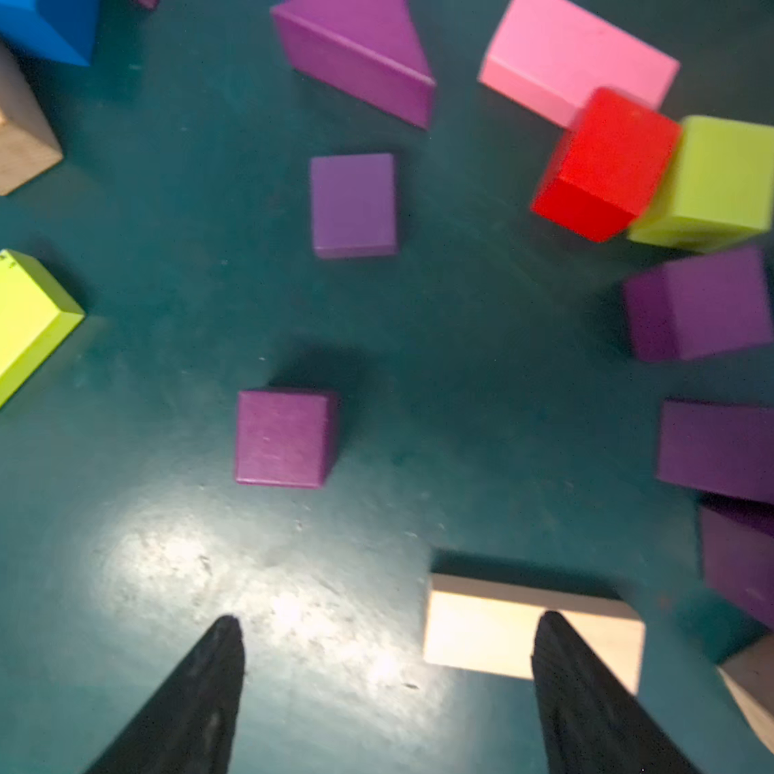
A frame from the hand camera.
Operator: Given that the wooden block @ [481, 629] won't move, must the lone purple cube @ [286, 439] go left or right to reach it?
Robot: right
Operator: To get the lone purple cube @ [286, 439] to the wooden block @ [481, 629], which way does it have to go in the frame: down or up?
Robot: down
